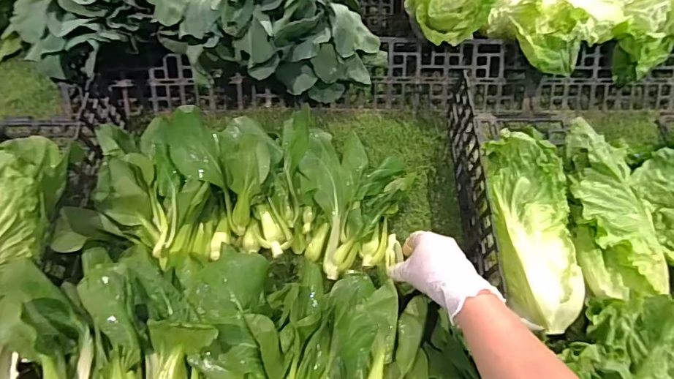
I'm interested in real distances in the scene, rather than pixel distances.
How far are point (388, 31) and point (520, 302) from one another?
575 mm

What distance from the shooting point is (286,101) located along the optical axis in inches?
26.86

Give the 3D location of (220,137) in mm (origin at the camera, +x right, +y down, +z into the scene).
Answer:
(-143, -64, 537)

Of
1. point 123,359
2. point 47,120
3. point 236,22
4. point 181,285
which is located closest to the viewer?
point 123,359

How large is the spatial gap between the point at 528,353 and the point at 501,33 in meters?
0.541

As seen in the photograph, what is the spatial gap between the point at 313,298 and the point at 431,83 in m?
0.382

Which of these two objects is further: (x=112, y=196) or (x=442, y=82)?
(x=442, y=82)

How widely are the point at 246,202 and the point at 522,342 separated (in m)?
0.332

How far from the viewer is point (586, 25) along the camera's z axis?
0.659 metres

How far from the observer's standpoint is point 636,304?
45.1 centimetres

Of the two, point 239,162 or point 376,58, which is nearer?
point 239,162

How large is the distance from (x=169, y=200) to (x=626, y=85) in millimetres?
710

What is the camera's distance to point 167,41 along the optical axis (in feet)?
1.978

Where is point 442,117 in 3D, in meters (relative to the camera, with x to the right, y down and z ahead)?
(0.162, -0.111, 0.672)

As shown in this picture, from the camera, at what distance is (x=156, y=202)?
527 millimetres

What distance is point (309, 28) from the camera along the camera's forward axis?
56.1 centimetres

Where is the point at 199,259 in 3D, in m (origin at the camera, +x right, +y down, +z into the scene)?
(-0.161, 0.082, 0.514)

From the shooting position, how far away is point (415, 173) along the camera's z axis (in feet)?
2.058

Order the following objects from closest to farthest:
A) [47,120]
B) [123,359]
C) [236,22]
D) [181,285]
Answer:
[123,359] → [181,285] → [236,22] → [47,120]

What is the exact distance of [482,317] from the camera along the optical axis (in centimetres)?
38.4

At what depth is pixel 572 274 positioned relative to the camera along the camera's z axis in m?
0.471

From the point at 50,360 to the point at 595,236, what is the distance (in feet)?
1.944

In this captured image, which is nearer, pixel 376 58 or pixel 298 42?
pixel 298 42
